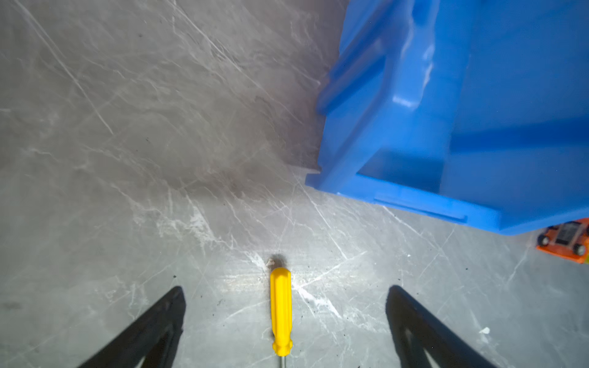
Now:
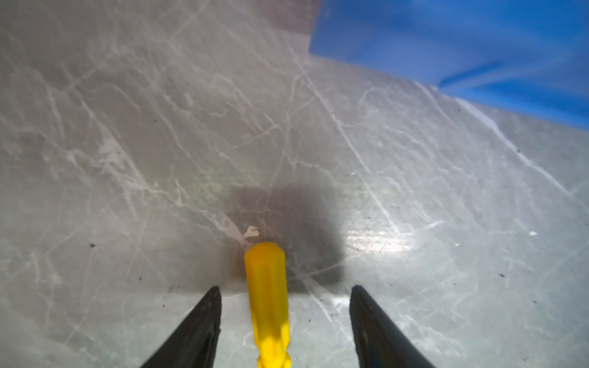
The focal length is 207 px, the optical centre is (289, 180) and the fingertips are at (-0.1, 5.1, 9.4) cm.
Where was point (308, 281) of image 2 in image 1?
[301, 290]
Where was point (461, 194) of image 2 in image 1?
[374, 237]
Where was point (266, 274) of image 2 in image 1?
[281, 284]
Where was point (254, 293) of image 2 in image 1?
[275, 296]
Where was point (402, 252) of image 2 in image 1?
[349, 269]
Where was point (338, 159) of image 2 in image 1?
[315, 221]
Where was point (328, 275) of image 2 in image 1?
[312, 286]
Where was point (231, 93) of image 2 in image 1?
[264, 191]
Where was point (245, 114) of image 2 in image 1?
[270, 201]
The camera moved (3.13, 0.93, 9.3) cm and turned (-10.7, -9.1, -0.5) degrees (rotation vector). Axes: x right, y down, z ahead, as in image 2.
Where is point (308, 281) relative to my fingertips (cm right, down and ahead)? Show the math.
Same point in image 1: (301, 290)
Lens distortion: small, but non-square pixels can throw off triangulation
Estimated depth ~ 10.9 cm
Right of the camera ~ 1.0 cm
Down from the camera ~ 5.0 cm
From the fingertips = (right, down, depth) - fingertips = (1.0, 5.0, 10.9) - (-0.1, 5.1, 9.4) = (1.1, -0.1, 1.5) cm
Would the fingertips close on that exact spot? maybe
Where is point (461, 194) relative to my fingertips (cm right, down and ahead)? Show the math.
Same point in image 1: (374, 237)
Lens distortion: small
Without the rotation = (374, 237) rotated by (10.7, 9.1, 0.5) degrees = (411, 201)
Disparity in x = 411 - 461 = -50 px
Pixels from centre = 411 - 289 = 122 px
Depth = (focal length * move right - pixels from centre * move ahead) / disparity = (207 * 3.13 - 122 * 9.3) / (-50) = (647.91 - 1134.6) / (-50) = -486.69 / (-50) = 9.7 cm
Right of the camera = (x - centre x) * depth / focal length = (461 - 289) * 9.7 / 207 = 8.1 cm
Down from the camera = (y - centre y) * depth / focal length = (194 - 180) * 9.7 / 207 = 0.7 cm
From the fingertips = (right, down, depth) - fingertips = (8.1, 0.7, 9.7) - (-0.1, 5.1, 9.4) = (8.2, -4.4, 0.3) cm
Would the fingertips close on that exact spot? no
